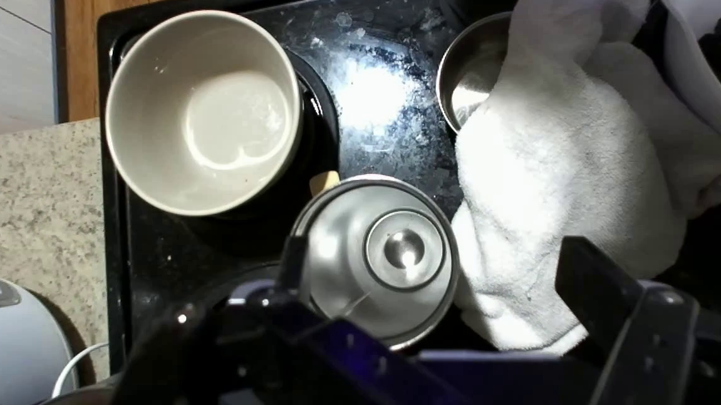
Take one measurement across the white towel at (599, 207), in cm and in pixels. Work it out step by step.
Actual span ≈ 17.0 cm
Edge pixels: (496, 82), (656, 275)
Span in pixels = √((656 - 496)² + (275 - 82)²) = 251 px
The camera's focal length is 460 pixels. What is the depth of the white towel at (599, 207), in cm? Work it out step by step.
Distance from the camera = focal length · actual span / span in pixels = 460 · 17.0 / 251 = 31.2 cm
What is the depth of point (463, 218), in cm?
35.5
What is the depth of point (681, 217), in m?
0.30
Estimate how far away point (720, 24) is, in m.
0.34
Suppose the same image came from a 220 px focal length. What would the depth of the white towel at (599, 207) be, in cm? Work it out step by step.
Distance from the camera = focal length · actual span / span in pixels = 220 · 17.0 / 251 = 14.9 cm
